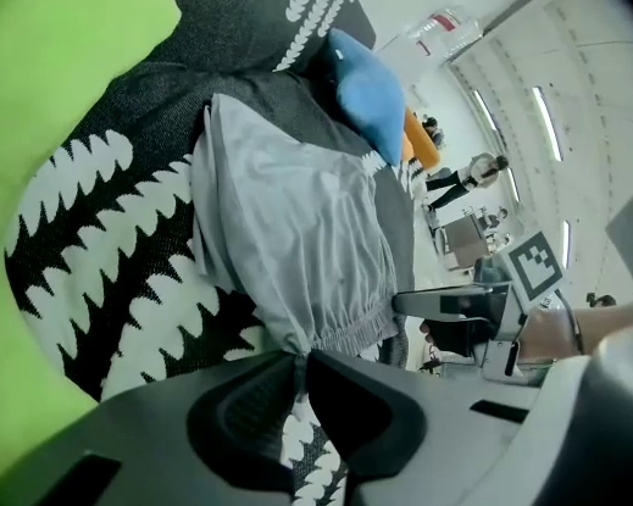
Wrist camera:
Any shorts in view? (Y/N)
Y
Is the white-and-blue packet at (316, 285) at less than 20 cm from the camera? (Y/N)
not in the image
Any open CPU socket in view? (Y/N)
N
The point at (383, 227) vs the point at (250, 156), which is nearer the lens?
the point at (250, 156)
